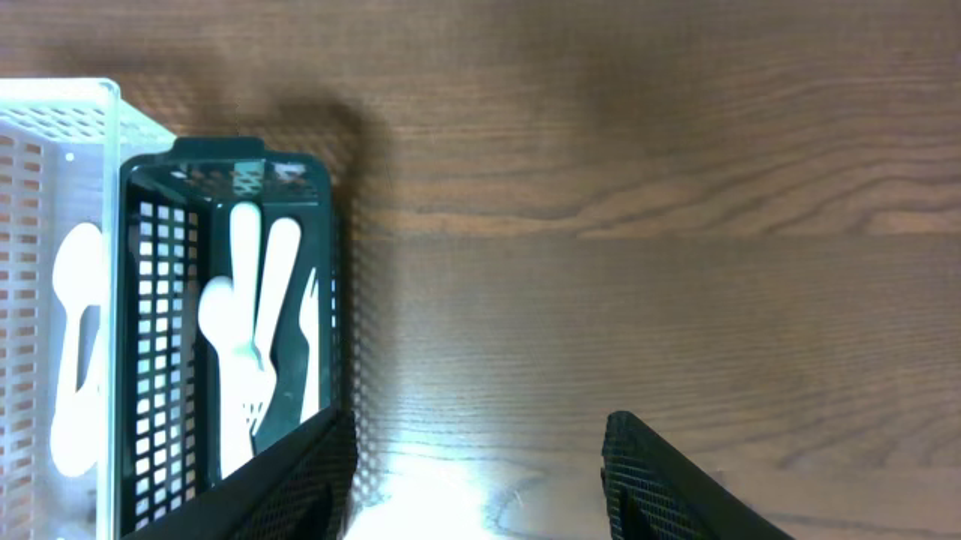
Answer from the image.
Q: How far must I push the gripper forward so the fingertips line up with the white plastic utensil handle at column 286, row 230?
A: 26.5cm
Q: How far laterally do the gripper fingers have to travel to be aligned with the spoon at column 218, row 305?
A: left by 18.7cm
Q: Quick sanity check: is the black basket at column 185, row 185 closer than 20cm to the end effector tips? (yes/no)
A: no
Q: For the white plastic utensil handle at column 286, row 230, what's the left/right correction for the gripper?
A: left by 14.2cm
Q: How far apart sideways are the gripper tips and the fork at column 305, row 308, and in what direction?
A: left by 12.8cm
